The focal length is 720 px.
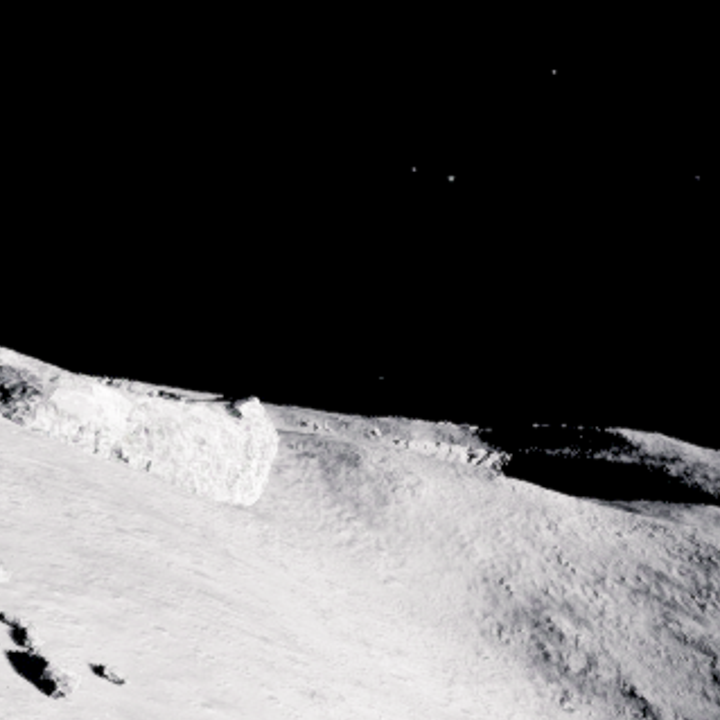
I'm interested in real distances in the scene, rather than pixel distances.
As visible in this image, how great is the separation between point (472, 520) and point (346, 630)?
126 feet

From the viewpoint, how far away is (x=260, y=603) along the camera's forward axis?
27.4 meters

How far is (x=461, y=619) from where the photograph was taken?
49942mm

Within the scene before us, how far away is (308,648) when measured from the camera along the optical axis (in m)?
24.6

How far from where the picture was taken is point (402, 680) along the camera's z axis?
97.7 ft

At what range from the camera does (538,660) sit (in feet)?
154

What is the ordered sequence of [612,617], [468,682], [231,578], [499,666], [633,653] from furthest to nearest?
[612,617] → [633,653] → [499,666] → [468,682] → [231,578]

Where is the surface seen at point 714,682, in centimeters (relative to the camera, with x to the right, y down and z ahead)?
(2480, 2272, 4735)

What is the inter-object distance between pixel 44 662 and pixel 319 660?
12.7m

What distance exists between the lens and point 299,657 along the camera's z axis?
2271cm

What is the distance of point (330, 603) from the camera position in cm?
3861

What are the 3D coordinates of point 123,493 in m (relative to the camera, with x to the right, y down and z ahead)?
(-11.22, 6.63, 35.22)

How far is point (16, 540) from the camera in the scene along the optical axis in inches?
774

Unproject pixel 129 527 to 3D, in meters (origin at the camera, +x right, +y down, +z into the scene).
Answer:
(-8.78, 6.65, 28.27)

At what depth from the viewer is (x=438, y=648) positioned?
42.6 metres

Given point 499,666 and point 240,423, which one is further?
point 240,423

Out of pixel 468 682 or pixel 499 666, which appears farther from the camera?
pixel 499 666

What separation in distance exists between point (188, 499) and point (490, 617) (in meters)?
23.7

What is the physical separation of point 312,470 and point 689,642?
3586 centimetres

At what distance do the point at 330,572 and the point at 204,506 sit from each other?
9280mm

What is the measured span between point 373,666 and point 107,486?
15.3 metres

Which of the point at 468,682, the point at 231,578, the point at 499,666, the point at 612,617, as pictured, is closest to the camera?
the point at 231,578
